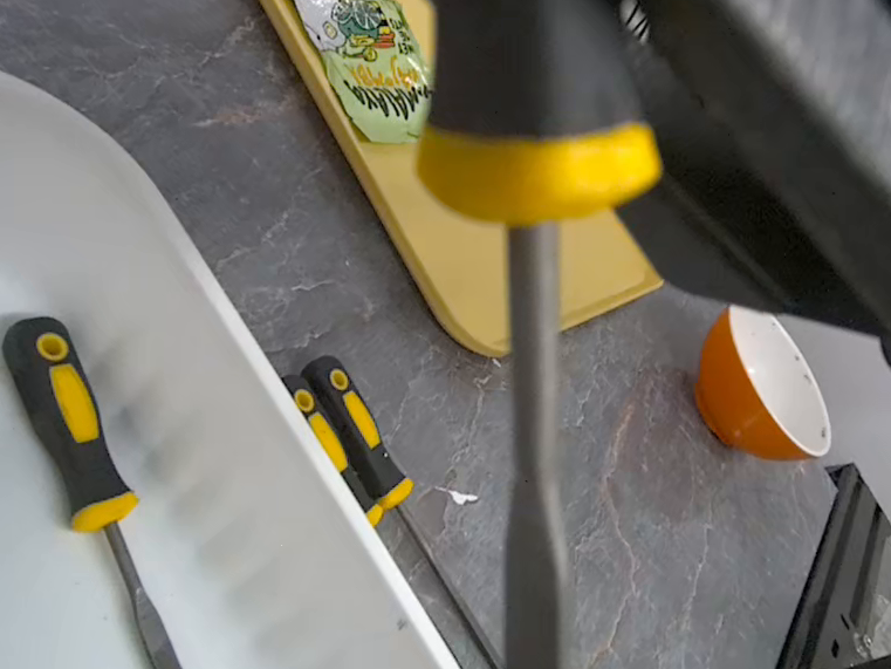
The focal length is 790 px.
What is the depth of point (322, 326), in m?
0.33
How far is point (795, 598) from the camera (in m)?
0.53
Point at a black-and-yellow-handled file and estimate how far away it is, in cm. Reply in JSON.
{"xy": [42, 359], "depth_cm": 22.5}
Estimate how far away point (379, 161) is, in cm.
41.2
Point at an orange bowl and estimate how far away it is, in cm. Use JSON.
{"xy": [745, 402], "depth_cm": 52.2}
